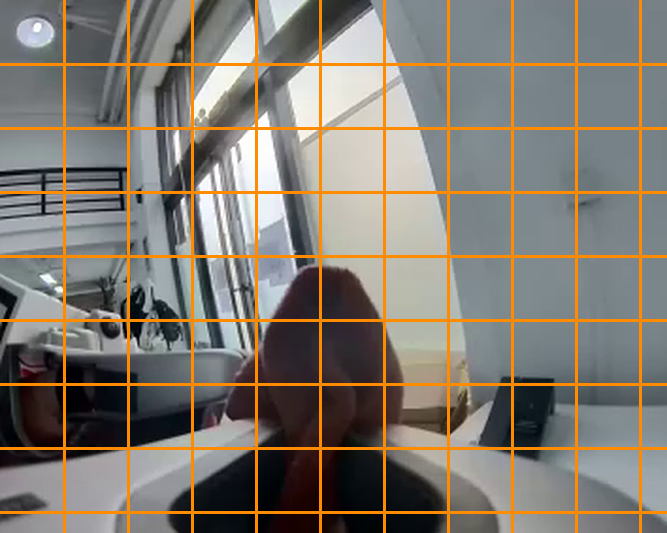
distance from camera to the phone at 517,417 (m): 0.47
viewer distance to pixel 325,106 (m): 1.53
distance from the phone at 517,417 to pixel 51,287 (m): 6.25
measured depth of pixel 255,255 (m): 2.05
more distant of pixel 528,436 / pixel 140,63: pixel 140,63
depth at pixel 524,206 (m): 0.66
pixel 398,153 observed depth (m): 1.26
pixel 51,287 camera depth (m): 3.67
